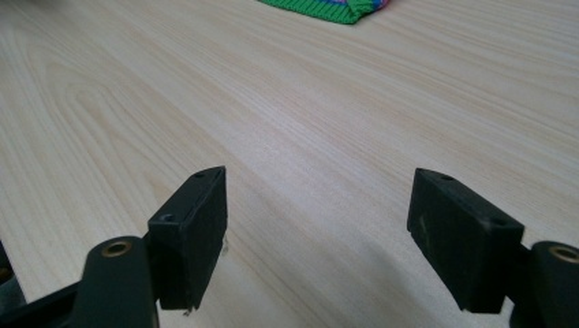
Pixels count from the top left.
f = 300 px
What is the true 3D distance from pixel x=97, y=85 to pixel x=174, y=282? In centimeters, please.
19.3 cm
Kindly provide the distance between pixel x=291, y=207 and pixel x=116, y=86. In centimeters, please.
15.1 cm
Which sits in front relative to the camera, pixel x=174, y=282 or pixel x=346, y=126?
Pixel x=174, y=282
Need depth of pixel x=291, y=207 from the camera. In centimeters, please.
13.7 cm
